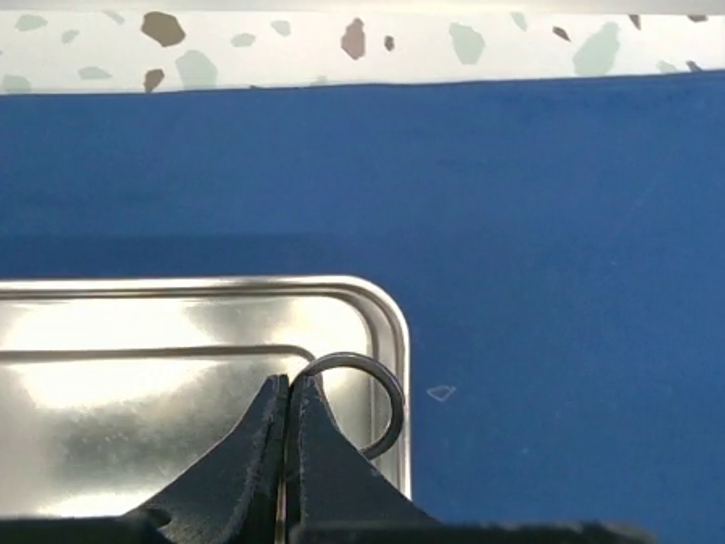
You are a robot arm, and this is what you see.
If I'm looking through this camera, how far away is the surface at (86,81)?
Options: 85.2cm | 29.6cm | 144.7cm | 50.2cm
29.6cm
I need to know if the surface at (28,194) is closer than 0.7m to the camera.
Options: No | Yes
Yes
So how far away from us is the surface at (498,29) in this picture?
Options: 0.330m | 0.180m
0.330m
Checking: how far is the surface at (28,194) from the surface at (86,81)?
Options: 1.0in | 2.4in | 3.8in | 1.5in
2.4in
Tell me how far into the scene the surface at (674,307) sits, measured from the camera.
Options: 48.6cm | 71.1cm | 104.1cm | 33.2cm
33.2cm
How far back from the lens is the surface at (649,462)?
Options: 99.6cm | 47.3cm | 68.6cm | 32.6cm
32.6cm
